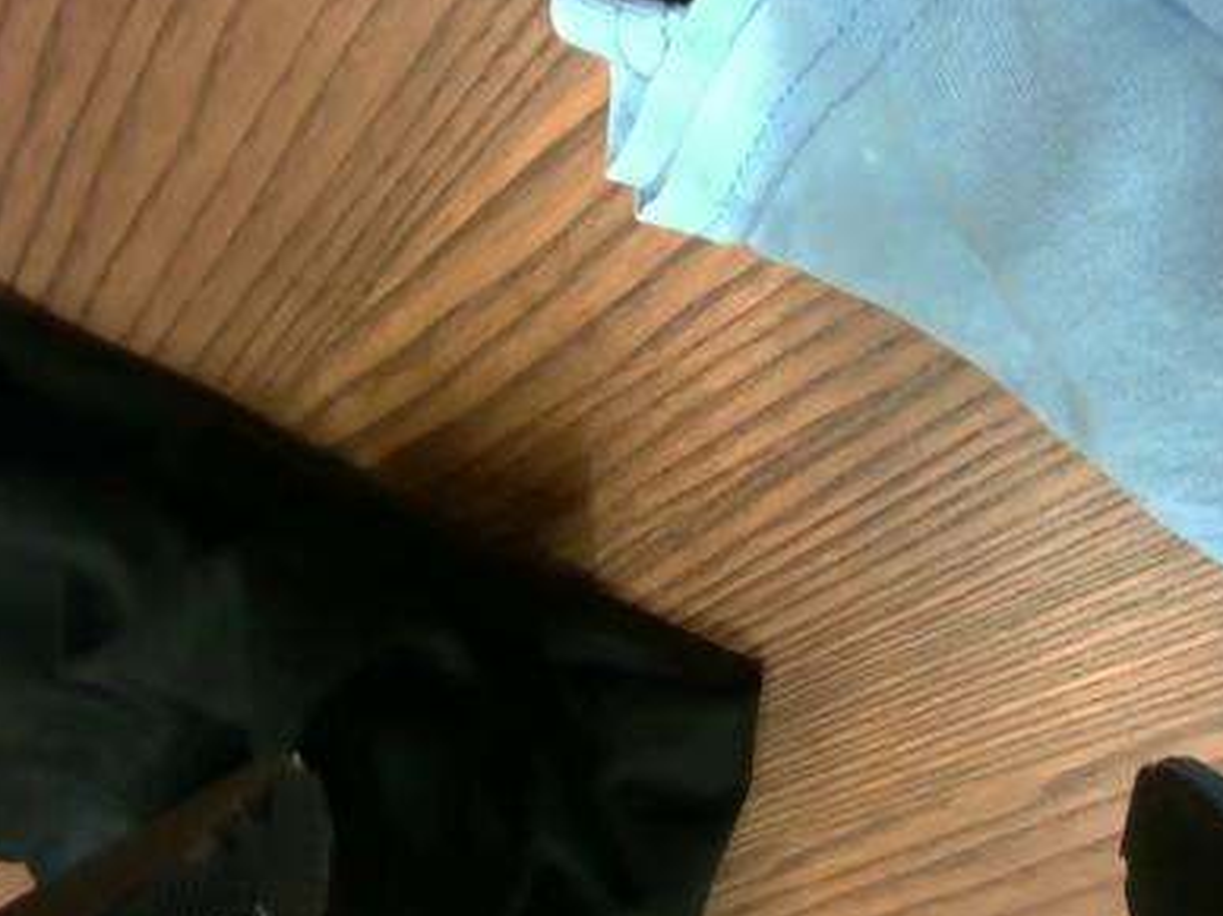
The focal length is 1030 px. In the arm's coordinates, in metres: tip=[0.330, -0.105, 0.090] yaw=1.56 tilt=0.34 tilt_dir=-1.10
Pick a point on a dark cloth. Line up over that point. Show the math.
Dark cloth: pixel (181, 601)
Where the gripper would land: (899, 336)
Gap right in the image ≈ -0.148 m
Gap up in the image ≈ -0.076 m
Image right, in the arm's axes = (cos(yaw), sin(yaw)) = (cos(1.56), sin(1.56)) = (0.011, 1.000)
Image up, in the arm's axes = (-sin(yaw), cos(yaw)) = (-1.000, 0.011)
Move = gap right × image right + gap up × image up = -0.148 × (0.011, 1.000) + (-0.076) × (-1.000, 0.011) = (0.074, -0.149) m
Goal = tip + move = (0.330, -0.105) + (0.074, -0.149) = (0.404, -0.254) m
Distance to move = √(0.074² + (-0.149)²) = 0.166 m
Already lined up (within 0.02 m)? 0.166 ≥ 0.02, so no
